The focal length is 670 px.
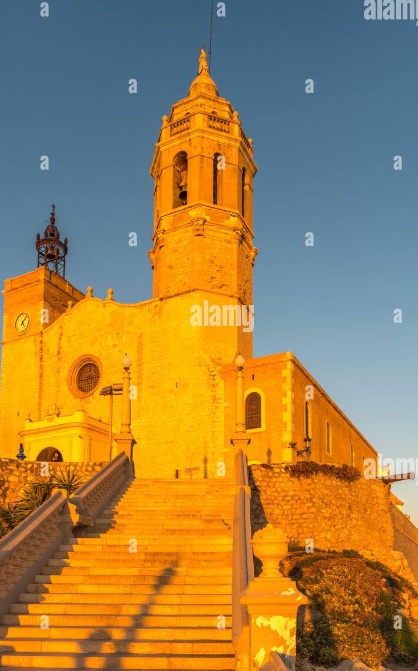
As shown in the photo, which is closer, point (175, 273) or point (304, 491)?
point (304, 491)

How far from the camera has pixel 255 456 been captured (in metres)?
27.1

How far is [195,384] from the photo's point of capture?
1151 inches

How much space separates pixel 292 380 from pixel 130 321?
30.4 ft

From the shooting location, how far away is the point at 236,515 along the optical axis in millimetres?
13742

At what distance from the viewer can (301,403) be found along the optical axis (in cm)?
2800

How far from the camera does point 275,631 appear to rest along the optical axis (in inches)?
302

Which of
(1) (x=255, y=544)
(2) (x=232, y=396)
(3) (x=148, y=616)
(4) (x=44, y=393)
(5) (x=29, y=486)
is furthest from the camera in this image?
(4) (x=44, y=393)

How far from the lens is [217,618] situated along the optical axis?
10.4m

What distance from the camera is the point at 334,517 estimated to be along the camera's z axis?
68.2 feet

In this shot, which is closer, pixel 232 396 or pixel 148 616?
pixel 148 616

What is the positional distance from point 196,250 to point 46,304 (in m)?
10.8

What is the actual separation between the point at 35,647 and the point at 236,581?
313 cm

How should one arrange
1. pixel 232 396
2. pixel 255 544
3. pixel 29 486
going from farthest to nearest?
pixel 232 396
pixel 29 486
pixel 255 544

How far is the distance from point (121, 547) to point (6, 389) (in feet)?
78.4

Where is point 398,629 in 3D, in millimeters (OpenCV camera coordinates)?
(4489, 6947, 15654)

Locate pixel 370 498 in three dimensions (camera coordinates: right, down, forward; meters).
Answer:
(5.41, 5.46, 22.24)

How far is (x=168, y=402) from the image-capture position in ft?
97.4

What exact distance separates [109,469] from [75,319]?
17.7 m

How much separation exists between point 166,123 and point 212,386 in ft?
47.2

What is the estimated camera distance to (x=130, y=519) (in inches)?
612

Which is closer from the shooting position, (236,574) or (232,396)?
(236,574)

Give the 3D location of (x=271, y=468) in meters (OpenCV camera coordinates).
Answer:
(2.00, 4.26, 21.44)
